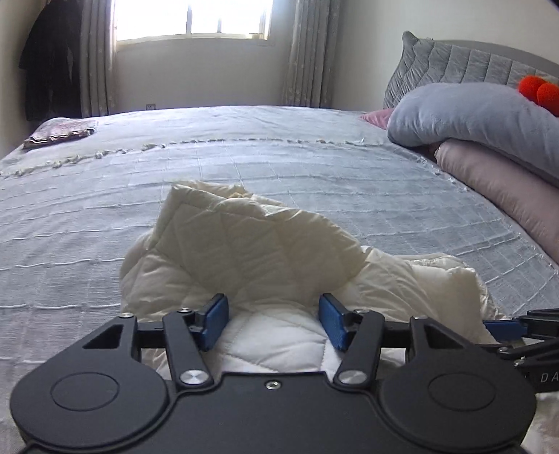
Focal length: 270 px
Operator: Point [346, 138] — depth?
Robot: 89 cm
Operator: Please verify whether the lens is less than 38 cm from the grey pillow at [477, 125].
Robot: no
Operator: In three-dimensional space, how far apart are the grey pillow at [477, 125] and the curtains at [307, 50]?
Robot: 194 cm
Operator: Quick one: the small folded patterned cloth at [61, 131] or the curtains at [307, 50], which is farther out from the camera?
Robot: the curtains
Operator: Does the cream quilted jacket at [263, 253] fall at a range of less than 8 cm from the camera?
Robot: no
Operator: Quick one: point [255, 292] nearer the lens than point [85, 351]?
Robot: no
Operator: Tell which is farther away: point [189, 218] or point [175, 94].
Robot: point [175, 94]
